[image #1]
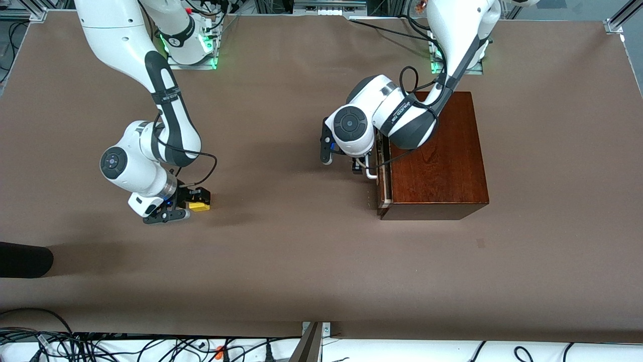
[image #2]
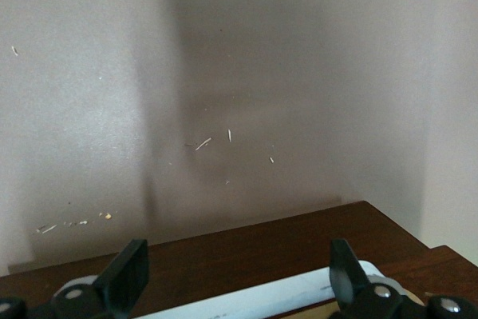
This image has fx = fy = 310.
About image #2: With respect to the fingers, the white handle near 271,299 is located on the right.
